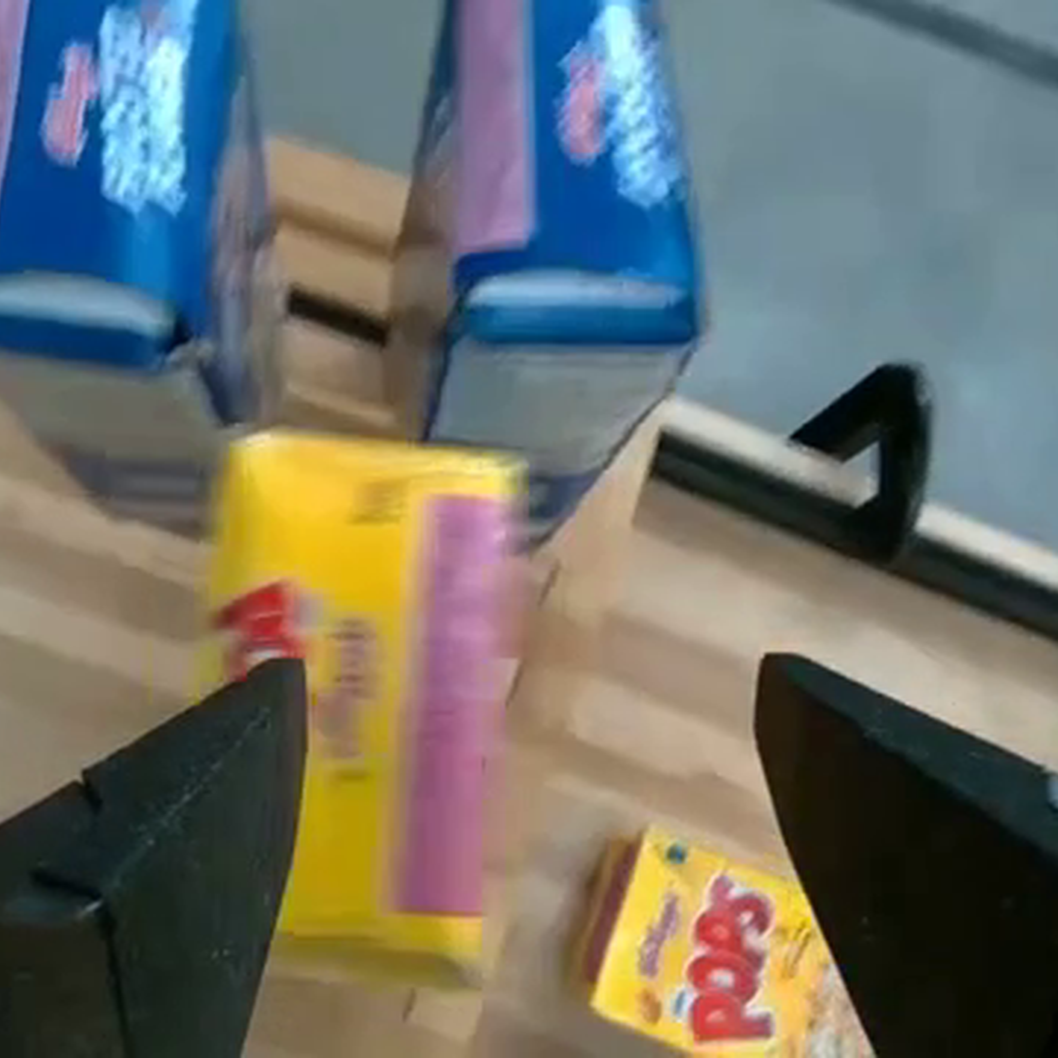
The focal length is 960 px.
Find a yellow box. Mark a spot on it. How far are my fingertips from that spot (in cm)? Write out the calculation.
Where the fingertips would meet: pixel (540, 695), depth ≈ 10.9 cm
Yellow box: pixel (362, 692), depth ≈ 12.1 cm
Forward = object depth - fingertip depth = 12.1 - 10.9 = 1.2 cm
Right of the fingertips ≈ -2.1 cm
Down from the fingertips ≈ 0.2 cm
Total distance = √(forward² + right² + down²) = √(1.2² + (-2.1)² + 0.2²) = 2.4 cm
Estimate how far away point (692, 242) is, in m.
0.147
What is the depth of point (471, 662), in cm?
12.2
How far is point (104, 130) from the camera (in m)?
0.137
